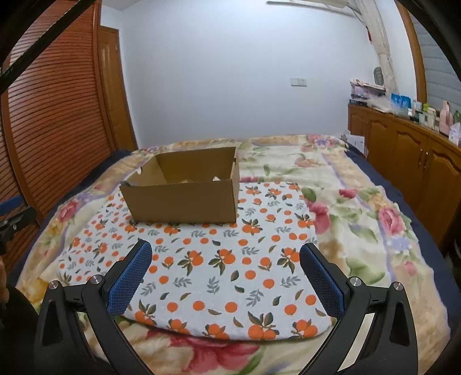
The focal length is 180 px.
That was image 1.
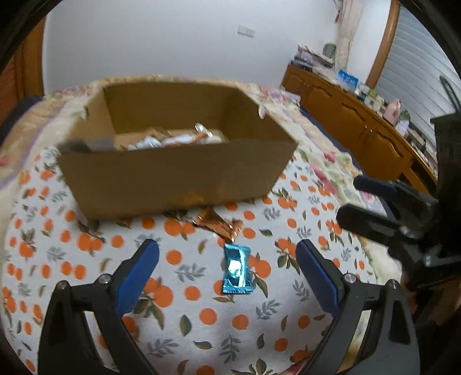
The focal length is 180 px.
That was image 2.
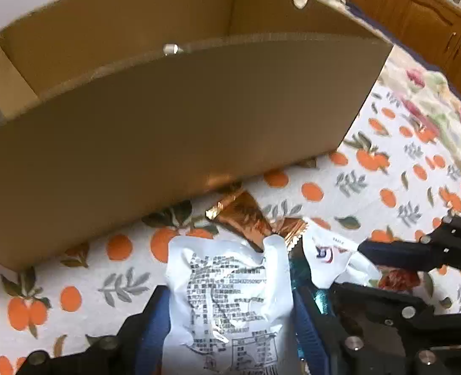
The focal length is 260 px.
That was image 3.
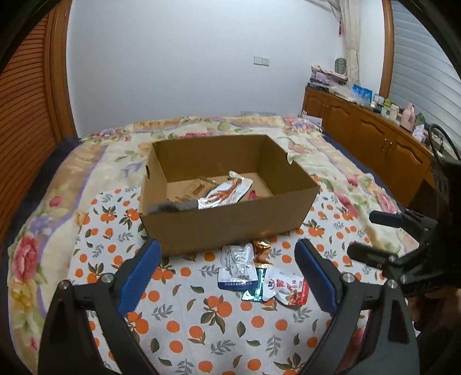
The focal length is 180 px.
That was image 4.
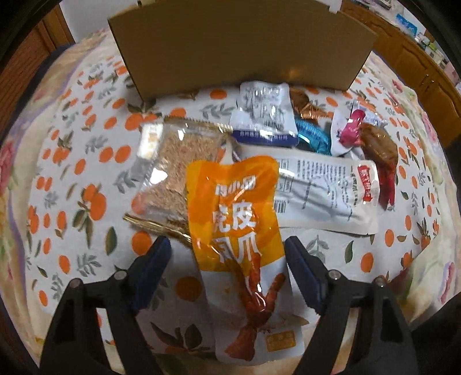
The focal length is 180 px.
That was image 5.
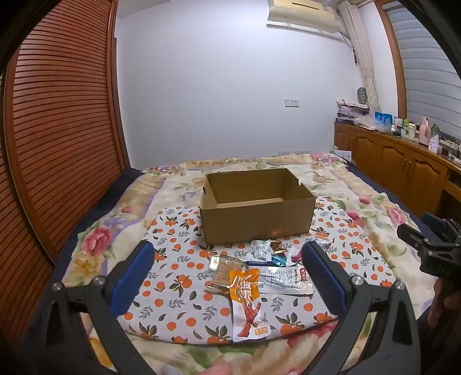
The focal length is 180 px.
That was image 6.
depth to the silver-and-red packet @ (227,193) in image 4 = 427 millimeters
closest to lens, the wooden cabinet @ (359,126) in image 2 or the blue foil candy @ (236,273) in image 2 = The blue foil candy
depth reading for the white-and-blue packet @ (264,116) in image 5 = 160 millimeters
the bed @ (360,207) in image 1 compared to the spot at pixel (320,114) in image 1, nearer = The bed @ (360,207) in image 1
